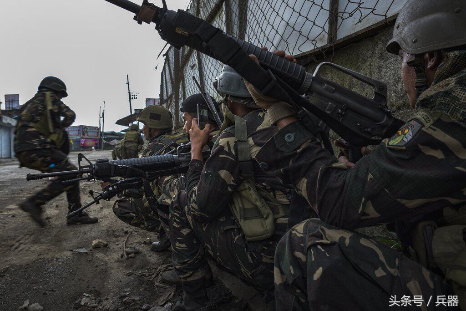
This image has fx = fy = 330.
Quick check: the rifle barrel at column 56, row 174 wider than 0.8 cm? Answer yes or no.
yes
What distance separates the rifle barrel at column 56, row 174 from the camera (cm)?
roughly 115.2 cm
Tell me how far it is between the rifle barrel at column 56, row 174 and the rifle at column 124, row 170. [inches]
roughly 8.9 in
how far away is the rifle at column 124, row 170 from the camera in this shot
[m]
roughly 1.205 m
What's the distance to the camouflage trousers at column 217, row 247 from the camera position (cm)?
roughly 95.6 cm
